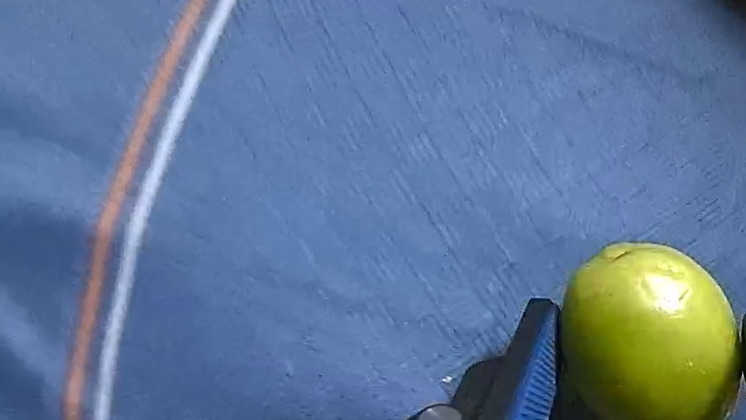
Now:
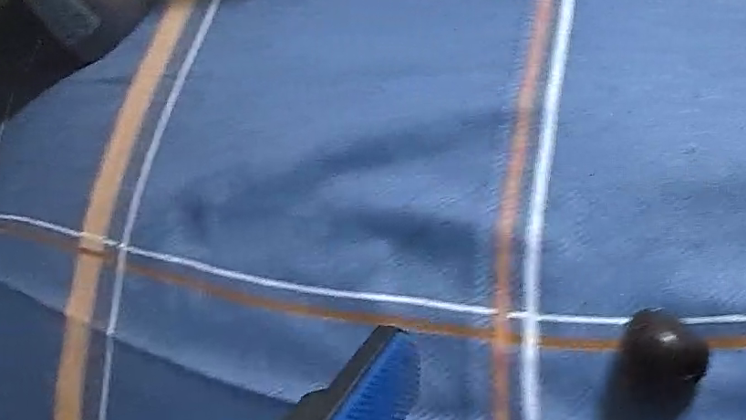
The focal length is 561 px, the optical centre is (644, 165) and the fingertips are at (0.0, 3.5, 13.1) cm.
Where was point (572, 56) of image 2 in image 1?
[176, 157]
